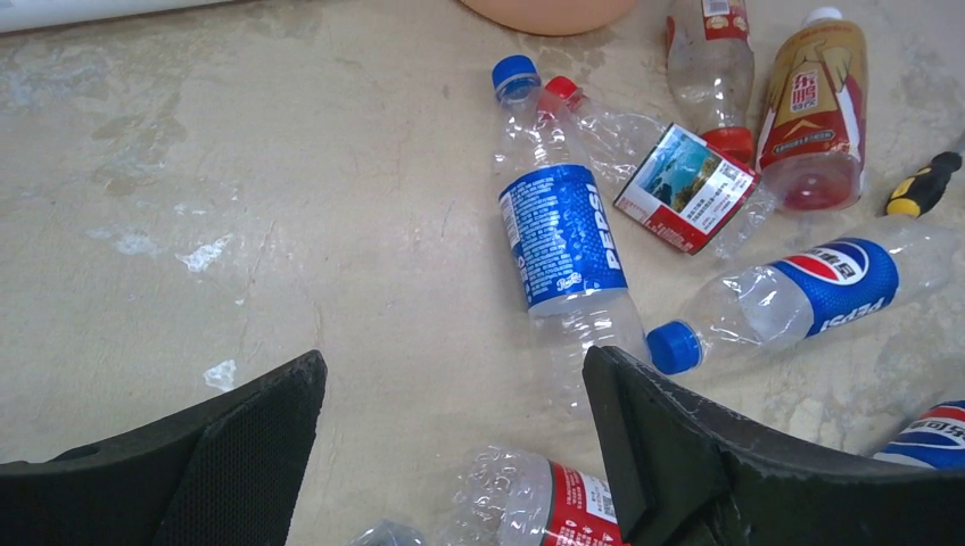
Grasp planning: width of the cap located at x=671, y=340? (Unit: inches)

1.1

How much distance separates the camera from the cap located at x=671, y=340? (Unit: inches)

11.4

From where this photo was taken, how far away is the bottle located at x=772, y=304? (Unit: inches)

11.6

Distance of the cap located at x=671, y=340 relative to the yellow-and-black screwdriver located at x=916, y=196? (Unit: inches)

10.8

